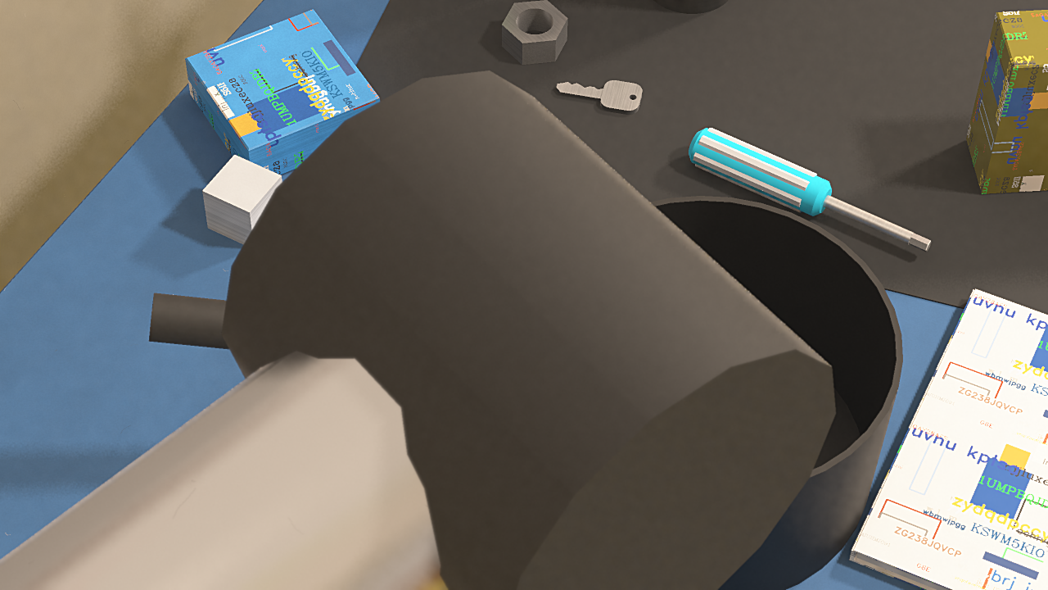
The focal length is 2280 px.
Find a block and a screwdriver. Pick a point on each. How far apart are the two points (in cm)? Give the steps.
Block: at (238, 197), depth ≈ 116.6 cm
Screwdriver: at (782, 181), depth ≈ 119.0 cm
Difference across the image ≈ 28.0 cm
Depth difference = 119.0 − 116.6 = 2.4 cm
Distance = √(difference across the image² + depth difference²) = √(28.0² + 2.4²) = 28.1 cm
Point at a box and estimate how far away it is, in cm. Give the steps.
Position in the image: (278, 91)
Opposite edges: (216, 131), (336, 41)
Apparent size = √((336 − 216)² + (131 − 41)²) = 150 px
Real size ≈ 8.2 cm
Depth = focal length × real size ÷ apparent size = 2280 × 8.2 ÷ 150 = 124.6 cm
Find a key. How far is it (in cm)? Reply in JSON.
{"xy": [607, 96], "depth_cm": 124.8}
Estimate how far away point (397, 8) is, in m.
1.29
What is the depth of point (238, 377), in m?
1.13
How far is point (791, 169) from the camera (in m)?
1.19
